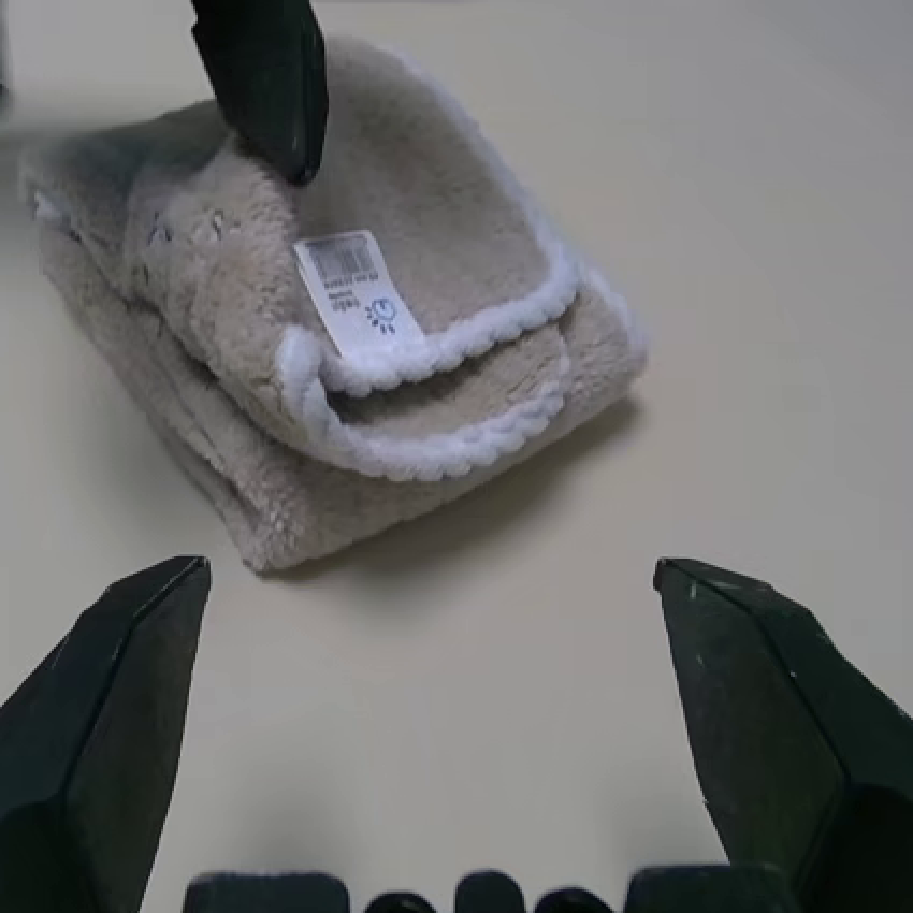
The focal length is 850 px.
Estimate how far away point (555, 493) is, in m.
0.242
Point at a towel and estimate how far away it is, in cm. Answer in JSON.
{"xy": [278, 370], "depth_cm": 17.4}
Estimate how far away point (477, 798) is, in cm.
18.4
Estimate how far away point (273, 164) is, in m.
0.191
